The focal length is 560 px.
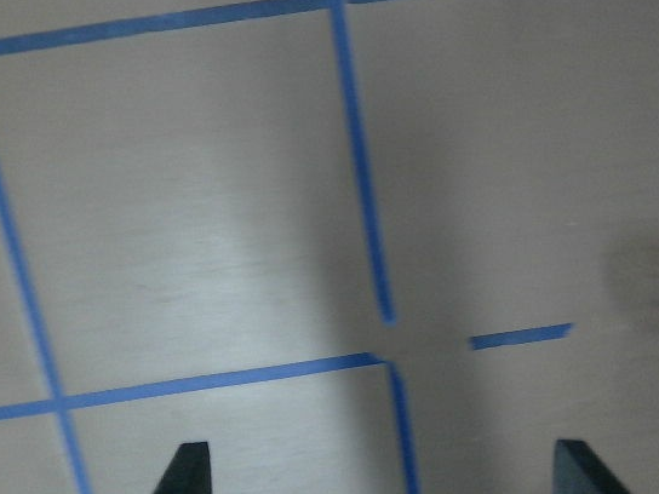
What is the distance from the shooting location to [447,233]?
38.0 cm

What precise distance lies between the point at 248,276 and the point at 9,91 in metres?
0.19

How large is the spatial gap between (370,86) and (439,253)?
0.12 m

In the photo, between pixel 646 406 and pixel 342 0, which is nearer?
pixel 342 0

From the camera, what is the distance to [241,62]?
35.8 cm

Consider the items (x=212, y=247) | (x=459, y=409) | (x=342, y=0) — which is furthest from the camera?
(x=459, y=409)

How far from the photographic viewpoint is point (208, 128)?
1.201 ft

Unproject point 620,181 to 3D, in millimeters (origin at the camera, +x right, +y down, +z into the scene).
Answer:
(197, -45, 374)

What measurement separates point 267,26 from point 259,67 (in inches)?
1.01

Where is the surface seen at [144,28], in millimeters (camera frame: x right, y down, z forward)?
(-116, -137, 353)

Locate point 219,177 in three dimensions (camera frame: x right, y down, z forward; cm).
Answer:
(-7.2, -4.6, 37.2)

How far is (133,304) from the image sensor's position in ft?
1.28

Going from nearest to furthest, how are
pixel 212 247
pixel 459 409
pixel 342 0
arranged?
pixel 342 0 < pixel 212 247 < pixel 459 409

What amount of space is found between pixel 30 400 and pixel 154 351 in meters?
0.10

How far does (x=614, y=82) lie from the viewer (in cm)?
36.1

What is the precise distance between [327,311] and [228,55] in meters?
0.18

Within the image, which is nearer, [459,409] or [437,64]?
[437,64]

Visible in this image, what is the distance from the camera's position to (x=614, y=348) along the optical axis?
1.302ft

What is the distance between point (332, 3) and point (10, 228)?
0.26 m

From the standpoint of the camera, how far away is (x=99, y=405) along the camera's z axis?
40.3 centimetres

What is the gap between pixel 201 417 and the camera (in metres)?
0.41

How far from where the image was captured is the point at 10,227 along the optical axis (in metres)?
0.38
